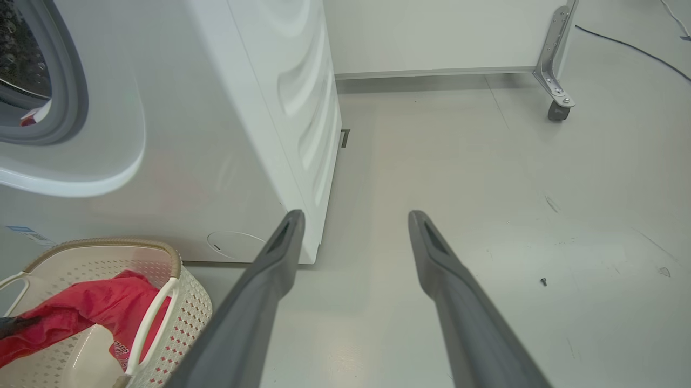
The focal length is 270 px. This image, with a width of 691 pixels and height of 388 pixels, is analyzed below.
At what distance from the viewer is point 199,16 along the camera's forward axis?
0.190 meters

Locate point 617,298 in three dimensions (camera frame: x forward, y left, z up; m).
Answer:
(0.392, -0.451, -0.140)

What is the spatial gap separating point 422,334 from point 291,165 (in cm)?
32.9

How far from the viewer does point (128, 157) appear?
12.69 inches

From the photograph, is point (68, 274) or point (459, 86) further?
point (459, 86)

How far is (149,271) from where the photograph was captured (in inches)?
18.34

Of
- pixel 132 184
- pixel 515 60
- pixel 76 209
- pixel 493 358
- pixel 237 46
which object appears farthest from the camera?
pixel 515 60

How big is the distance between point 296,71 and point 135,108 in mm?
224

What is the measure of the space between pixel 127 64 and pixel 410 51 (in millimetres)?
757

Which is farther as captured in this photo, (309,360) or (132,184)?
(309,360)

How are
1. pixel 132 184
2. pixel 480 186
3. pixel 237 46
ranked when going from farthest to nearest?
pixel 480 186
pixel 132 184
pixel 237 46

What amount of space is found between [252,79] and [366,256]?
0.360 metres

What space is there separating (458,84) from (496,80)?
0.408 feet

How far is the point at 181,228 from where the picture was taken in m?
0.414

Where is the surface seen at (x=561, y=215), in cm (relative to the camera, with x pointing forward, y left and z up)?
(50.6, -44.9, -0.7)

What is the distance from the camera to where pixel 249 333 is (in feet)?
0.210

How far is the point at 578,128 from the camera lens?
0.658 metres

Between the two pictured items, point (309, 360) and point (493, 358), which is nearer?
point (493, 358)

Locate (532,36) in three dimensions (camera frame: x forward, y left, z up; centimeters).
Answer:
(69.1, -54.0, 48.7)

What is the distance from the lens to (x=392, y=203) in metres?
0.591

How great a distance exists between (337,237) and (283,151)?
0.256 m

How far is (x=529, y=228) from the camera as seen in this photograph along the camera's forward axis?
499 millimetres

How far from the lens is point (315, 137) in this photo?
19.66 inches
